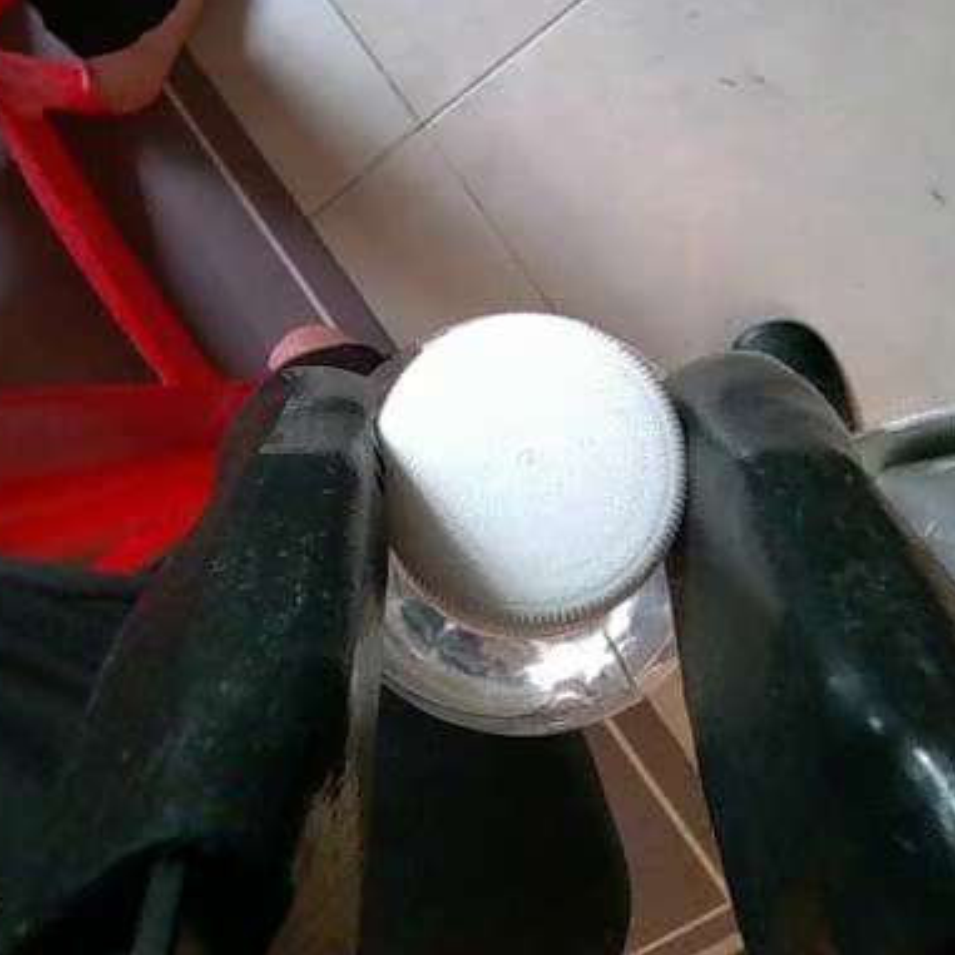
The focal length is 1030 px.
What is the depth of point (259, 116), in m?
0.707
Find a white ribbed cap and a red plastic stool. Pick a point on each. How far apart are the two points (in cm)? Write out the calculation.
White ribbed cap: pixel (530, 432), depth ≈ 8.8 cm
Red plastic stool: pixel (73, 474), depth ≈ 45.6 cm
Offset in the image plane ≈ 18.1 cm
Depth offset = 45.6 - 8.8 = 36.8 cm
Distance = sqrt(offset in the image plane^2 + depth offset^2) = sqrt(18.1^2 + 36.8^2) = 41.0 cm
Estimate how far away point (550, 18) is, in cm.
66.1
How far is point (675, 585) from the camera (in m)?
0.091
